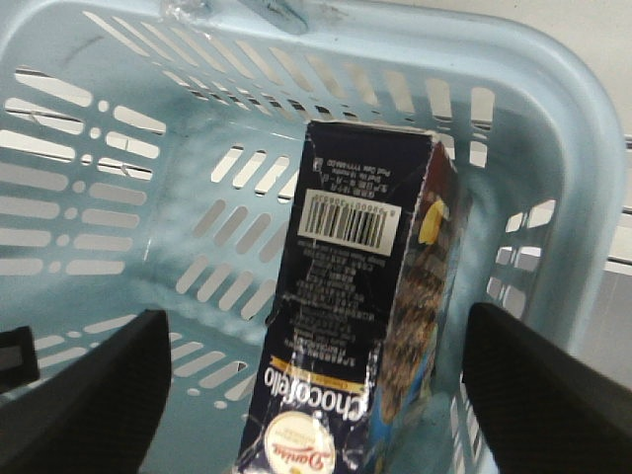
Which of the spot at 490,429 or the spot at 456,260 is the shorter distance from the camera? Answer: The spot at 490,429 sits closer.
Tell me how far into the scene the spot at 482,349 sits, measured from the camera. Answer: 11.1 centimeters from the camera.
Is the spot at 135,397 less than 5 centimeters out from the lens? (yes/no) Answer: no
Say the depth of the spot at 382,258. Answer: It's roughly 14.5 centimeters from the lens.
